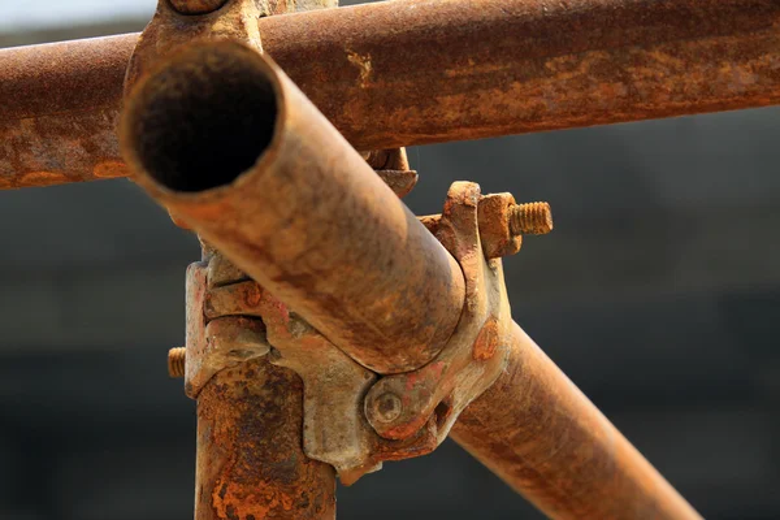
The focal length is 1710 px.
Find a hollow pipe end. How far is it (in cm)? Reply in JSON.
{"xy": [202, 118], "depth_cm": 47.9}
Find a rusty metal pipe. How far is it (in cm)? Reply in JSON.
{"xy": [293, 203], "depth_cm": 45.0}
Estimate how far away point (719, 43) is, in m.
0.607
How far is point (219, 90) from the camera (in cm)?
47.0
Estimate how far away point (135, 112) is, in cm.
45.8
